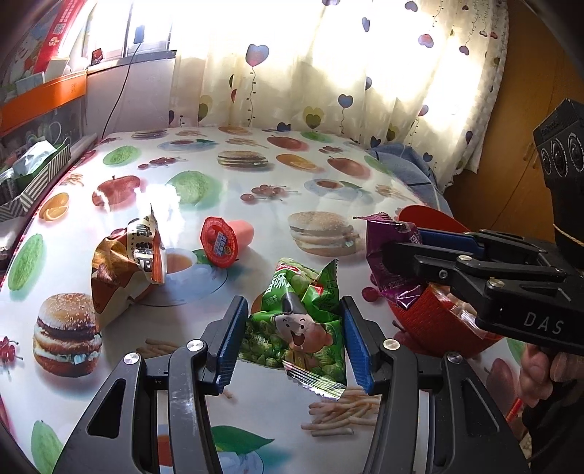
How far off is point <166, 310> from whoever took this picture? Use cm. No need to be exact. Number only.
16
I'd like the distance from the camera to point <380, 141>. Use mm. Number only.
721
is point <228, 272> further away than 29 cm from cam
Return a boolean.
false
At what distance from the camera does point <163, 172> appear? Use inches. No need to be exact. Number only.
12
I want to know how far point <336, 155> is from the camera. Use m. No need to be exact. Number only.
0.49
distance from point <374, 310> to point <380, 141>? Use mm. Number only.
726
